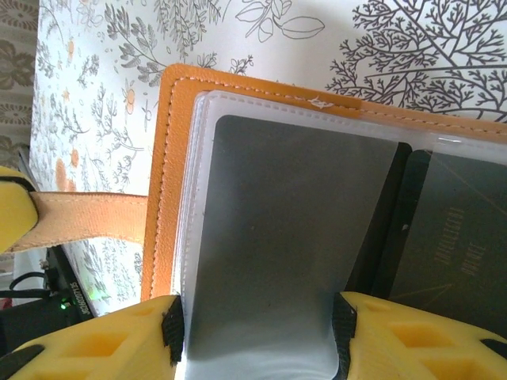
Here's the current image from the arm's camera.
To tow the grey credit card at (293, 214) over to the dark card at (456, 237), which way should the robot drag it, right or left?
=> right
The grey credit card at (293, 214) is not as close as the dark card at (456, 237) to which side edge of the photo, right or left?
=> right
